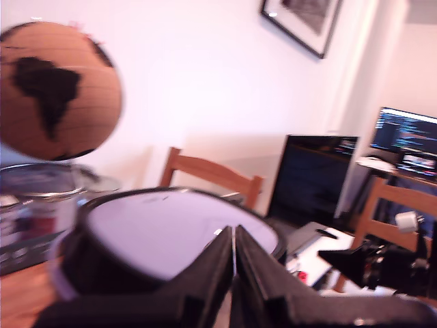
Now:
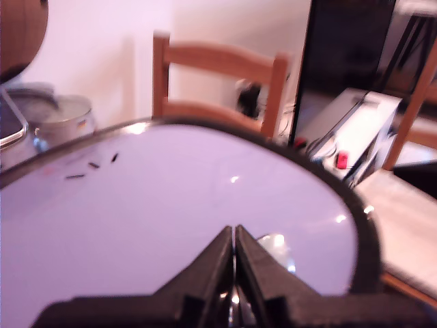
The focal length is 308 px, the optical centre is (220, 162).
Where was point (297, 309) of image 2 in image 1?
on the gripper
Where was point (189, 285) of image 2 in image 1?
on the gripper
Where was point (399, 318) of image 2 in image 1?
on the gripper
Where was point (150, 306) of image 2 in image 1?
on the gripper
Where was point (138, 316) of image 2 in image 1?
on the gripper
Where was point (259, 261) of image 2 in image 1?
on the gripper
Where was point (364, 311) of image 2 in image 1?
on the gripper
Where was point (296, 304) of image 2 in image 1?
on the gripper
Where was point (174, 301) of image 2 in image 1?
on the gripper
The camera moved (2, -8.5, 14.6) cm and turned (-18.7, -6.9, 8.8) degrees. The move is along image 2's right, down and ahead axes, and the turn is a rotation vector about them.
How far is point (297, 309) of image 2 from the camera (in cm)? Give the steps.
Same point in image 1: it moves with the camera, so can't triangulate
Estimated depth: about 5.4 cm
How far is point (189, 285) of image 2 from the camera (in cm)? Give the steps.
Same point in image 1: it moves with the camera, so can't triangulate
Estimated depth: about 8.5 cm
